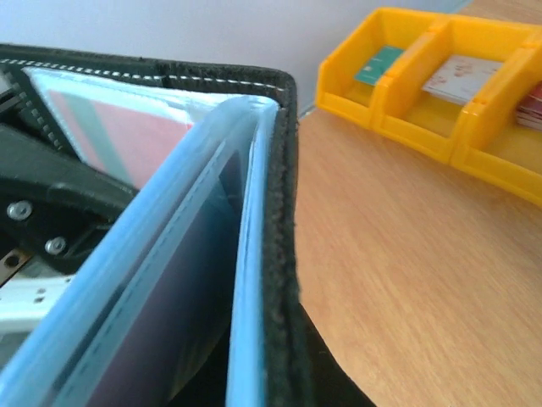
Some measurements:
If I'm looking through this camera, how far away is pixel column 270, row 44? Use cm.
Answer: approx. 55.7 centimetres
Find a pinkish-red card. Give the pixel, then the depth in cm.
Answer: column 127, row 136, 8.8 centimetres
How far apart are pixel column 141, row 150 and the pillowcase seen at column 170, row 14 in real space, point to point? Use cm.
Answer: I don't see the pillowcase anywhere in the frame.
